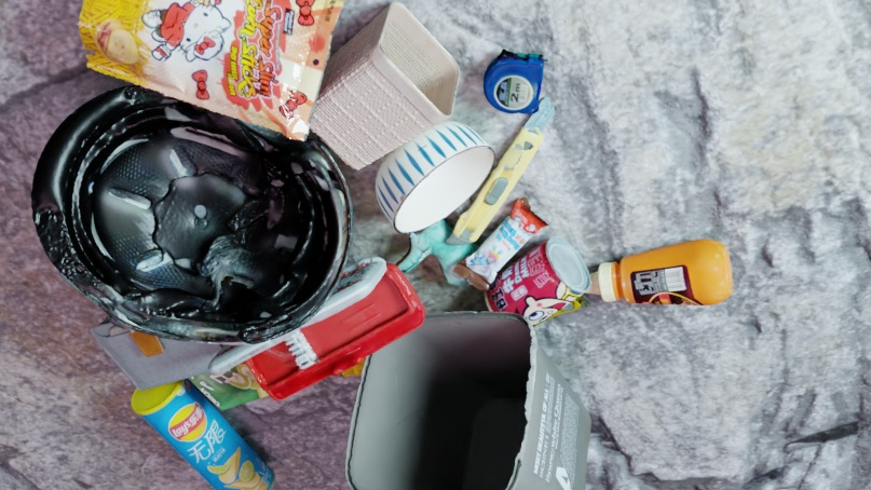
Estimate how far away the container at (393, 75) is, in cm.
86.7
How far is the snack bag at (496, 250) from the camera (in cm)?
99.6
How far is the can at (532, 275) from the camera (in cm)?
101.5
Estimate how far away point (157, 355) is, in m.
1.027
